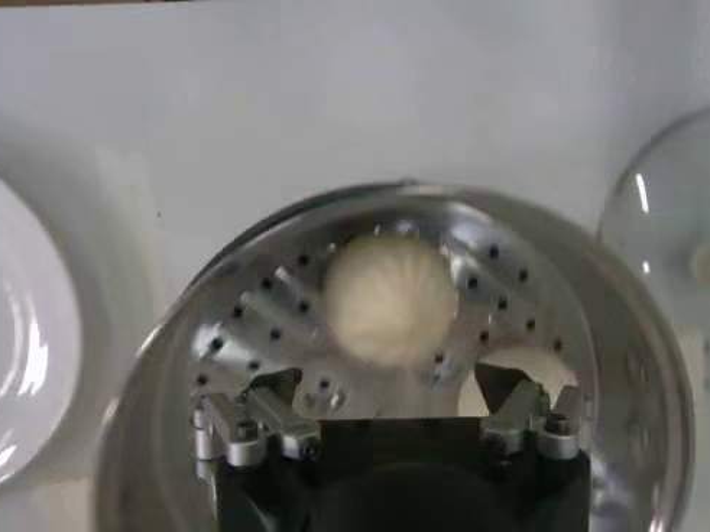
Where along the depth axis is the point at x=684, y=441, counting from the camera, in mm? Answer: 246 millimeters
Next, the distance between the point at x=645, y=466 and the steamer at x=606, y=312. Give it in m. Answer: 0.094 meters
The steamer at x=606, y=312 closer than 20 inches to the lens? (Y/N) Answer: Y
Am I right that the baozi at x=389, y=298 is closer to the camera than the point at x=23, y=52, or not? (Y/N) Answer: Y
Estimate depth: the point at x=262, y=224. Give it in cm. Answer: 25.1 centimeters
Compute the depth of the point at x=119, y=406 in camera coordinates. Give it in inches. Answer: 8.4 inches
